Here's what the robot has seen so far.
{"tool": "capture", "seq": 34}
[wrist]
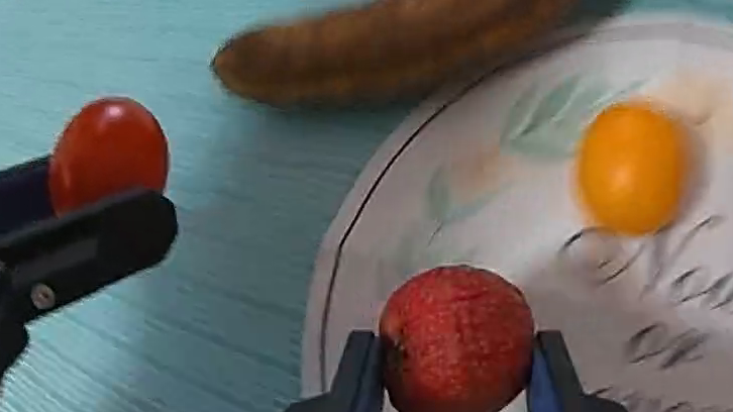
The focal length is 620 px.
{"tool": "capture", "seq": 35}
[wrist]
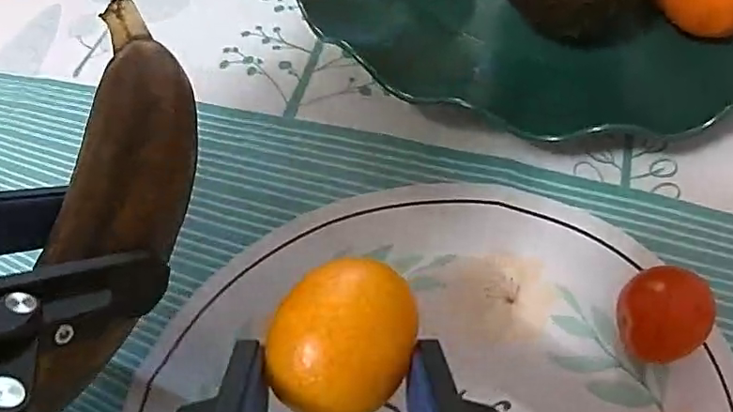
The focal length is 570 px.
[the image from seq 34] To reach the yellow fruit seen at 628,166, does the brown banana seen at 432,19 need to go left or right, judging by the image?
Right.
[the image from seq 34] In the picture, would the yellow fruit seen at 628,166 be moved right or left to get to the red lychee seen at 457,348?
Left.
